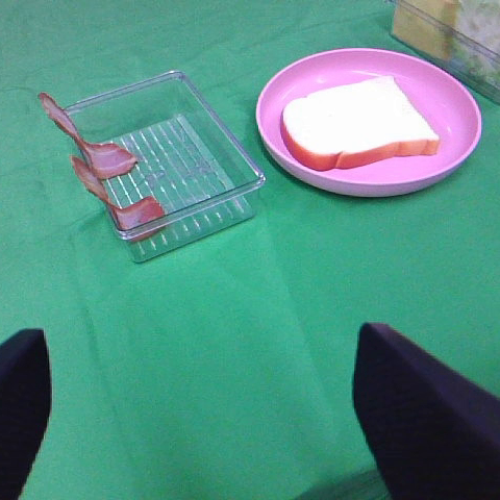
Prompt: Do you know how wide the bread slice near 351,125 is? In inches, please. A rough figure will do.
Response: 5 inches

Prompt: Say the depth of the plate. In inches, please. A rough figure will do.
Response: 21 inches

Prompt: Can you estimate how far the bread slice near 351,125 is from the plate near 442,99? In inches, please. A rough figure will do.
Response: 4 inches

